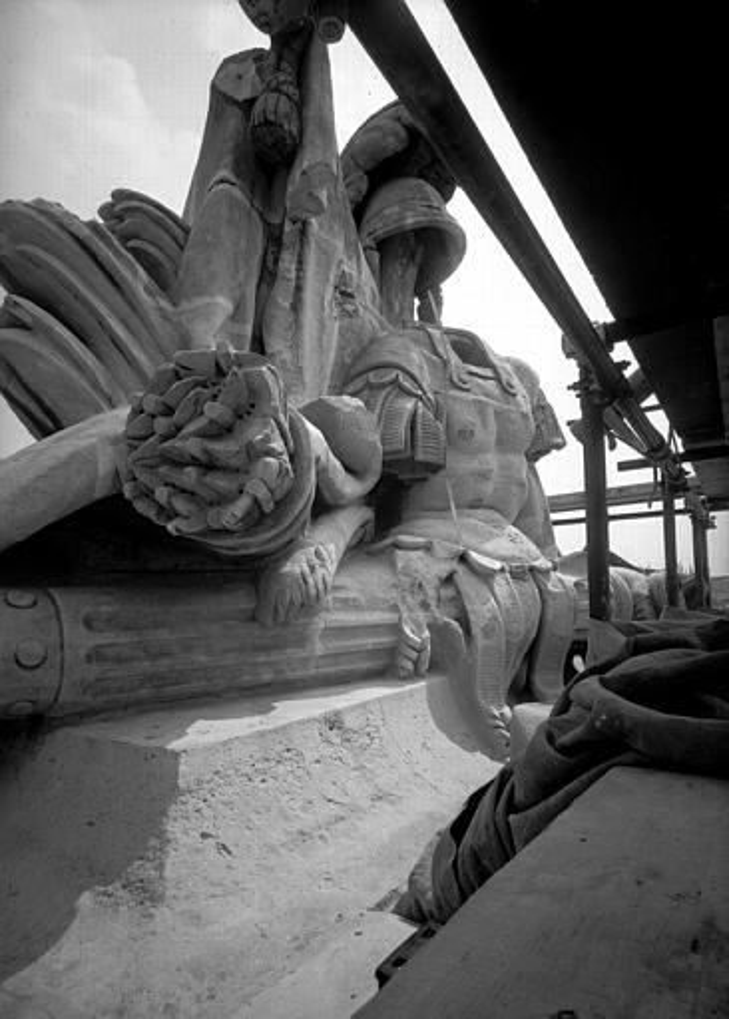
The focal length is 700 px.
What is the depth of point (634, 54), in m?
0.818
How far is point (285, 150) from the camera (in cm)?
163.8
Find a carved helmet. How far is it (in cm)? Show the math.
Position in the image: (415, 217)
Edge pixels: (377, 190), (455, 269)
Span in the image = √((455 - 377)² + (269 - 190)²) = 111 px
Physical span ≈ 36.3 cm
Depth = focal length × physical span / span in the image = 700 × 36.3 / 111 = 228.9 cm
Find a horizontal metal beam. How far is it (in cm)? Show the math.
Position in the image: (618, 516)
Edge pixels: (552, 522), (686, 510)
Span in the image = √((686 - 552)² + (522 - 510)²) = 135 px
Physical span ≈ 59.1 cm
Depth = focal length × physical span / span in the image = 700 × 59.1 / 135 = 306.4 cm
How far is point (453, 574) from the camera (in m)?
1.680
